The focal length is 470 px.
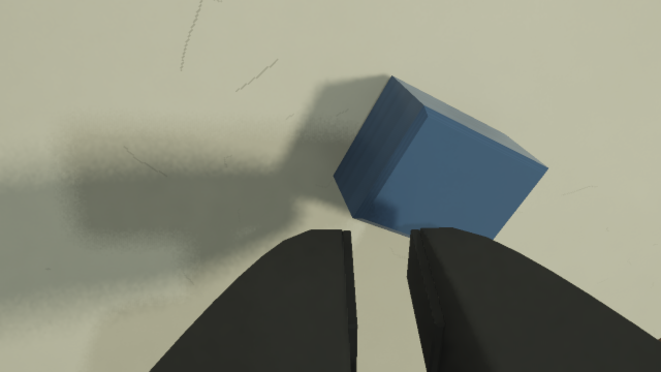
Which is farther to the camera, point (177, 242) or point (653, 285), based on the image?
point (653, 285)

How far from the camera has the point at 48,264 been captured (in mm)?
120

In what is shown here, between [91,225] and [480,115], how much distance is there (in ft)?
0.343

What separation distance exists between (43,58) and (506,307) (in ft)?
0.323

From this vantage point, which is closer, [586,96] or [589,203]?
[586,96]

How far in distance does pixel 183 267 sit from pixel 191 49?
0.197 ft

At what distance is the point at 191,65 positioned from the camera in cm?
10.3

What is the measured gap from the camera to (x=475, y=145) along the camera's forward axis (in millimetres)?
102

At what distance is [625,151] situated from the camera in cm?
14.4

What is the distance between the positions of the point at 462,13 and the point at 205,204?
0.079 meters

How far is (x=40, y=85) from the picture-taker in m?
0.098

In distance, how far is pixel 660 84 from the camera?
13.4cm

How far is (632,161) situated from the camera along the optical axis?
0.147 metres

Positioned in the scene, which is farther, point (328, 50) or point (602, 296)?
point (602, 296)

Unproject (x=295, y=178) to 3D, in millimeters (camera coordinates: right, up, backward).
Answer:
(-9, 2, -123)

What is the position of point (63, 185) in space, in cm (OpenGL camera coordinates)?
(-6.3, 0.0, -11.0)

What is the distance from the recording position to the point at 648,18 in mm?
122

